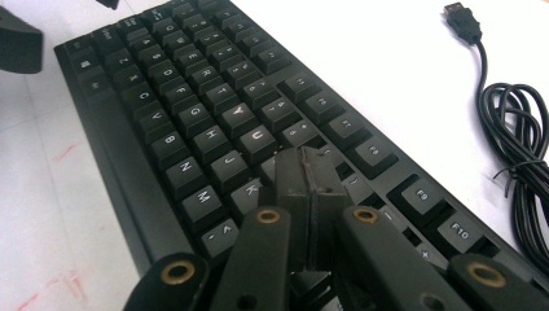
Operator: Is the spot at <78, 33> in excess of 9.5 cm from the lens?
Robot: Yes.
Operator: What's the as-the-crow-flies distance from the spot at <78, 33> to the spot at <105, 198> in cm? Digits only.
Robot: 16.0
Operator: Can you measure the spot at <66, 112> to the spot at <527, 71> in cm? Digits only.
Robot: 31.1
